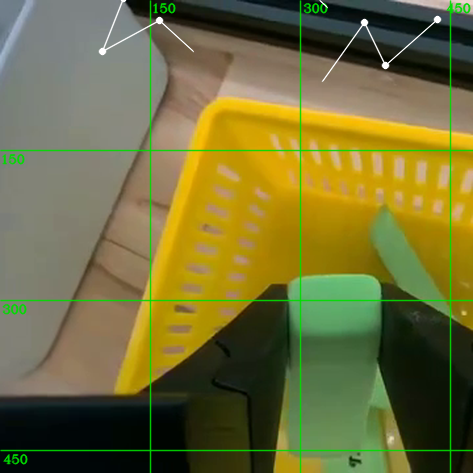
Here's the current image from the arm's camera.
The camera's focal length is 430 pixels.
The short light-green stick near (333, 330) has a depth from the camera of nine centimetres.
